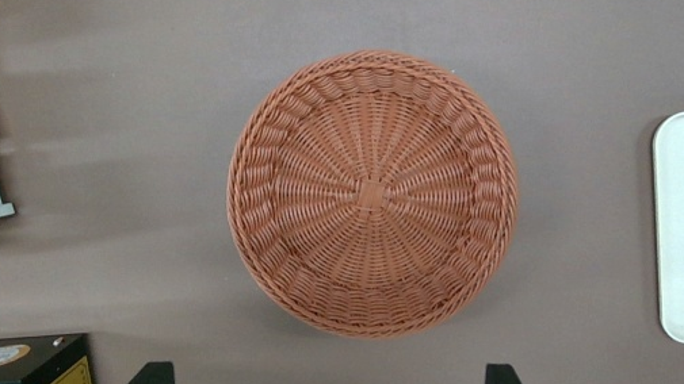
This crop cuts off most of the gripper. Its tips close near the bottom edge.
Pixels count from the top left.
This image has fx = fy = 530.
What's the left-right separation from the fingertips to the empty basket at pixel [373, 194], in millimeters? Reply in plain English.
The off-center distance of the empty basket at pixel [373, 194] from the gripper centerline is 14 millimeters right.
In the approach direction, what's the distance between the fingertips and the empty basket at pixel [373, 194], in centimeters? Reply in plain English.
The gripper's remaining advance to be level with the empty basket at pixel [373, 194] is 41 centimeters.
